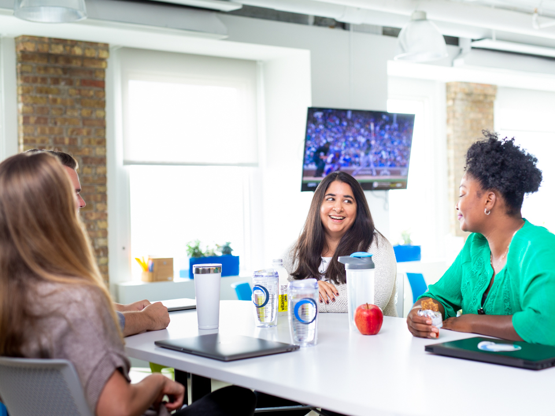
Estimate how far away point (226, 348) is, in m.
1.626
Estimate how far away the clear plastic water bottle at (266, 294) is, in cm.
198.8
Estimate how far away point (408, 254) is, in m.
5.902
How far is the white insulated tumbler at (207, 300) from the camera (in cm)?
197.3
